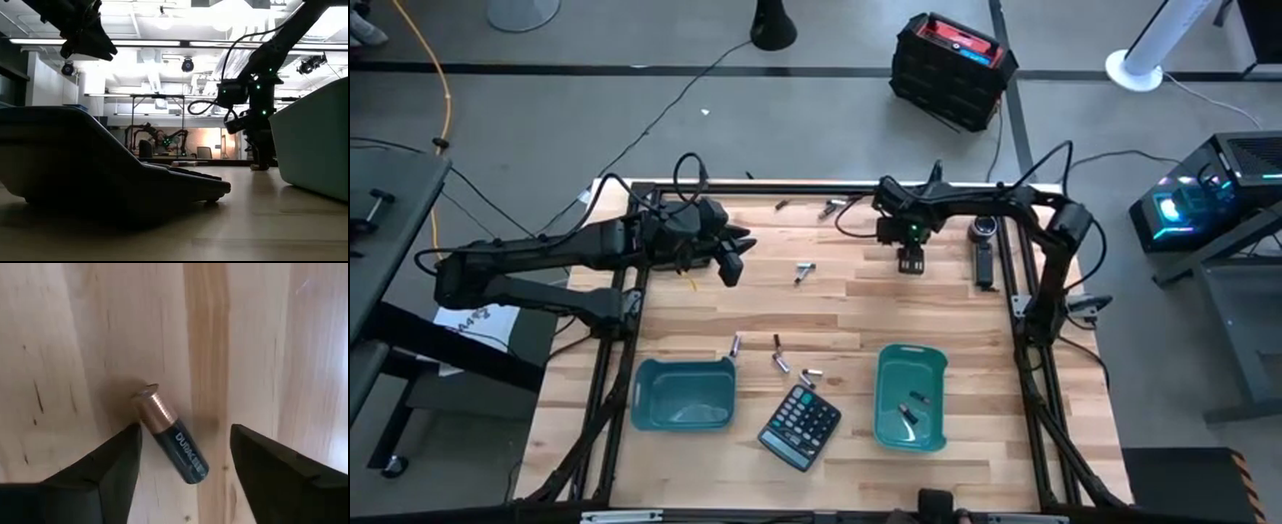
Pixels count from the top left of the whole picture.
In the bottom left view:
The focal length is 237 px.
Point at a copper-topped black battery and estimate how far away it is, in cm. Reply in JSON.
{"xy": [170, 437], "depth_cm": 9.0}
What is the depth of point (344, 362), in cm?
10.5
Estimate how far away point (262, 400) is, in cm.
10.5
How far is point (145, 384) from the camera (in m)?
0.094
